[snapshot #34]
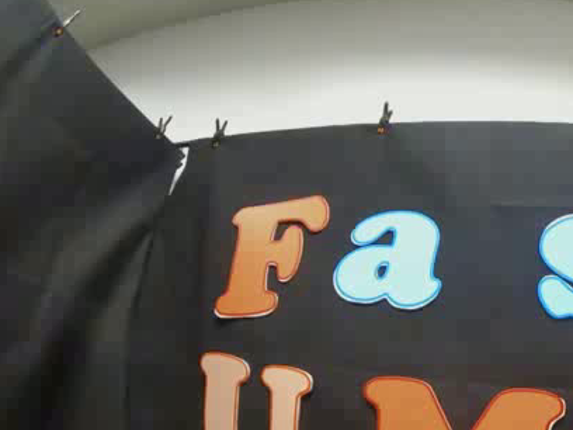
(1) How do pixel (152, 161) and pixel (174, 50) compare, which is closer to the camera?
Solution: Pixel (152, 161) is closest.
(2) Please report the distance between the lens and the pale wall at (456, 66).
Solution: The depth is 5.6 ft.
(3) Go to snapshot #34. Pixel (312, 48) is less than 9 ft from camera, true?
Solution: yes
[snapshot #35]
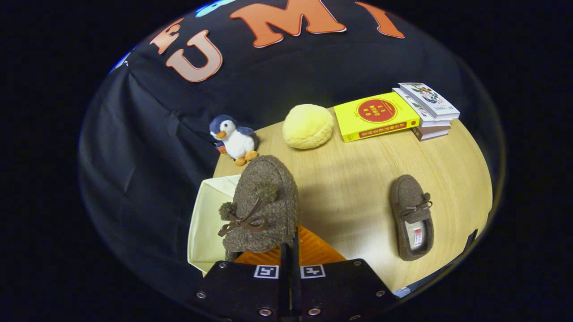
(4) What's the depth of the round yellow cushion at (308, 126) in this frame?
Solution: 1.3 ft or so.
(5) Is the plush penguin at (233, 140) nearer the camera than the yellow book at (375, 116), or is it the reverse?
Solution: The yellow book.
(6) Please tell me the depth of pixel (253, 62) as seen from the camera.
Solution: Approximately 1.4 ft.
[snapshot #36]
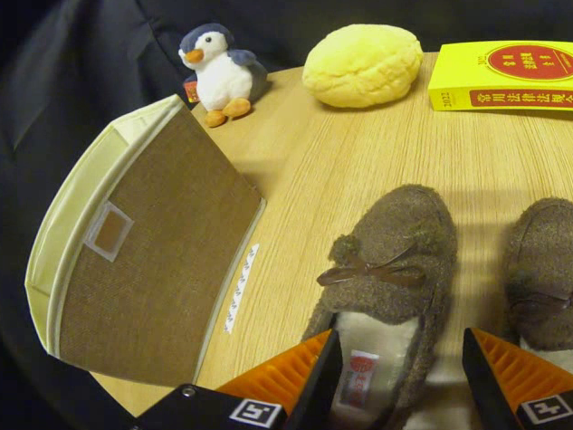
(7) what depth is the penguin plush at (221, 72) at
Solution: Approximately 1.5 ft.
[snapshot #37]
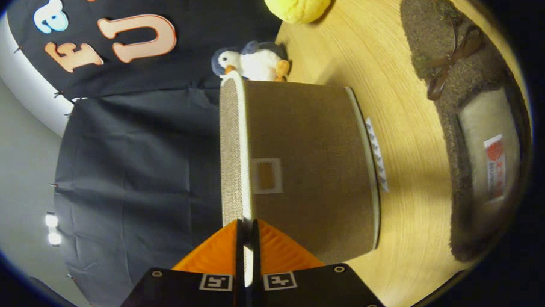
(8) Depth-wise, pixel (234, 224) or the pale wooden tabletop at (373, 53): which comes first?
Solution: Pixel (234, 224), by the look of it.
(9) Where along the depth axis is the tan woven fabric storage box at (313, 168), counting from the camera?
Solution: Looks like 0.6 ft.
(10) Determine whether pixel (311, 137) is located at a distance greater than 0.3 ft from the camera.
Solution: yes
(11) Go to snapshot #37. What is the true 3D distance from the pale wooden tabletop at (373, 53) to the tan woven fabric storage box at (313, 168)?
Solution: My estimate is 0.7 ft.
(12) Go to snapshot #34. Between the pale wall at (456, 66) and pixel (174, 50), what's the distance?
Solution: Roughly 6.2 ft in a straight line.
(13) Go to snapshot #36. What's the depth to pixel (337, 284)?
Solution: I'd estimate 0.5 ft.
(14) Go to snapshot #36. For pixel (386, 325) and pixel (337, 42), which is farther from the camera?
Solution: It would be pixel (337, 42).
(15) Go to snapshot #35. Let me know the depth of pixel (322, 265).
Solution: It's roughly 0.2 ft from the lens.
